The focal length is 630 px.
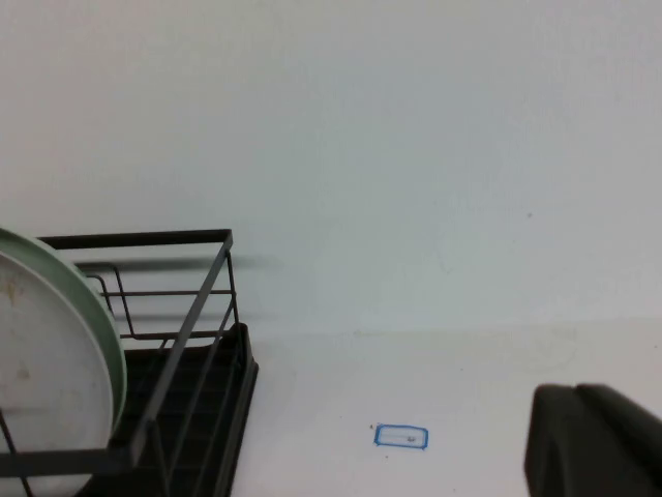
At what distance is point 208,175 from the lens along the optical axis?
53.6 cm

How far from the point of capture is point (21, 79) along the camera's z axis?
1.640 ft

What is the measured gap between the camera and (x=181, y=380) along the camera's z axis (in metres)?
0.52

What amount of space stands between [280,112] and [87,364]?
255 mm

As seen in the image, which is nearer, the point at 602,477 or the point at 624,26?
the point at 602,477

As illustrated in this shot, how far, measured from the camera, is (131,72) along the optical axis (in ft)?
1.63

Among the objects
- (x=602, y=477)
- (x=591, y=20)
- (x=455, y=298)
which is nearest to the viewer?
(x=602, y=477)

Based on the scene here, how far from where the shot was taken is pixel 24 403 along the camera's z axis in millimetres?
372

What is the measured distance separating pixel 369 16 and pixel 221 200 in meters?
0.19

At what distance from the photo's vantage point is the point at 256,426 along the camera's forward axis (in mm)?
482

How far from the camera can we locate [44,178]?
53.6 cm

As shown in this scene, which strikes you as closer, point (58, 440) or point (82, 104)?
point (58, 440)

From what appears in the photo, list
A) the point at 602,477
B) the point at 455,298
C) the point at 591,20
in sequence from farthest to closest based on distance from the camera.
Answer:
the point at 455,298
the point at 591,20
the point at 602,477

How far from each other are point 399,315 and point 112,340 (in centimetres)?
30.4

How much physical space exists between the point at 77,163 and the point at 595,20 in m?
0.43

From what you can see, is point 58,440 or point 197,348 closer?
point 58,440

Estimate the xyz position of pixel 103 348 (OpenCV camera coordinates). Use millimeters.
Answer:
(-128, 49, 359)

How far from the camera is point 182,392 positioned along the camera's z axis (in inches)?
19.82

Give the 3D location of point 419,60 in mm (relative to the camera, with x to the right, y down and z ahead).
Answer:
(71, -158, 493)

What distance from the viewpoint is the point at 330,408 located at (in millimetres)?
500

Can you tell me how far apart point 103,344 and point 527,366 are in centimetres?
35.5

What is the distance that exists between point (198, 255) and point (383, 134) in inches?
7.79

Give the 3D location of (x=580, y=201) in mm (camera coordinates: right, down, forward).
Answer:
(218, -53, 548)
